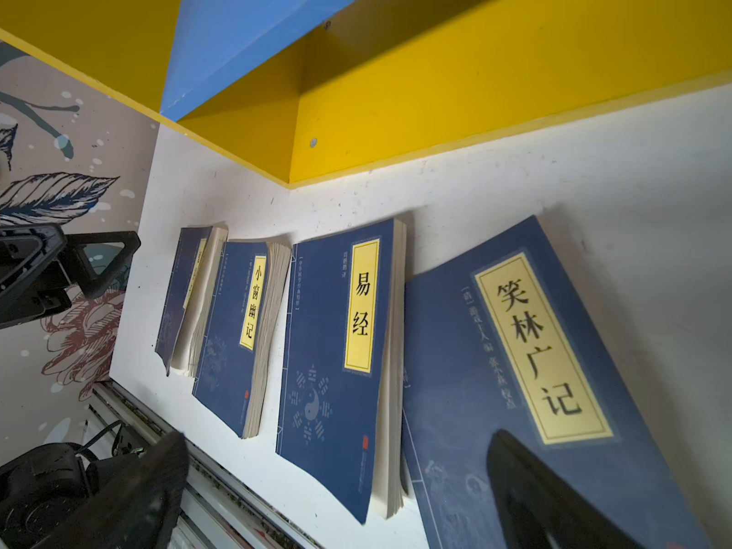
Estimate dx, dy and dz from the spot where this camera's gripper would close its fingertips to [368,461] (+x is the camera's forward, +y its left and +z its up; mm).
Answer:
(105, -11, -63)

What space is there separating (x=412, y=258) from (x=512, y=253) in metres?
0.075

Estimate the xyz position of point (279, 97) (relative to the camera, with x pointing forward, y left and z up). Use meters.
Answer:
(0.311, 0.091, 0.173)

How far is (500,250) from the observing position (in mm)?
193

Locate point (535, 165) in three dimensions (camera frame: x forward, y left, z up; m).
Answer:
(0.206, -0.107, 0.065)

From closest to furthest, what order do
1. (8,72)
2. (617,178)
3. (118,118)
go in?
(617,178) < (8,72) < (118,118)

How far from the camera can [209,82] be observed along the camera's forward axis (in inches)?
7.15

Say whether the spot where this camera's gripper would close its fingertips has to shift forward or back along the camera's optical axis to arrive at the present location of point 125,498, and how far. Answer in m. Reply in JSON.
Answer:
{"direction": "back", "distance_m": 0.031}

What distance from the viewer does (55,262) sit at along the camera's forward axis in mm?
274

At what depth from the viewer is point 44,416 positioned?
1.756 ft

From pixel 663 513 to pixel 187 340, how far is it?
1.420ft

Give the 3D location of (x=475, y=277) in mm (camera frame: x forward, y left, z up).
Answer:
(201, -68, -2)

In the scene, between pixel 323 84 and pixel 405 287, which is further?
pixel 323 84

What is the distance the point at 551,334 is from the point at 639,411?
48mm

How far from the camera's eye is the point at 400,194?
0.260 meters

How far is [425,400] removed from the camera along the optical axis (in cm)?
21.2

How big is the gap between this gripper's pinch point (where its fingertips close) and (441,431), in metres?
0.130

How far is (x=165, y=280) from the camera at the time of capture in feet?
1.581

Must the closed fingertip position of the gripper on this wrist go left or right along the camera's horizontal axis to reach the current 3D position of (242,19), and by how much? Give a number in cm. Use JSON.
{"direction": "left", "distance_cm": 5.9}

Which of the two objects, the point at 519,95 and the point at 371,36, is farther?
the point at 371,36

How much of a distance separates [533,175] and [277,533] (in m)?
0.346

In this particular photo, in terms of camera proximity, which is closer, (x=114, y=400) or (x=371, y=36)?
(x=371, y=36)

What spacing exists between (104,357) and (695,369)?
848mm

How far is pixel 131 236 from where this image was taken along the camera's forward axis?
0.944 ft

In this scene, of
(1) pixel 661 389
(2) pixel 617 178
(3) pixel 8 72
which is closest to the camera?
(1) pixel 661 389

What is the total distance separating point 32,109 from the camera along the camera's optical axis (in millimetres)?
505

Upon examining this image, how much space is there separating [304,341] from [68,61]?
9.66 inches
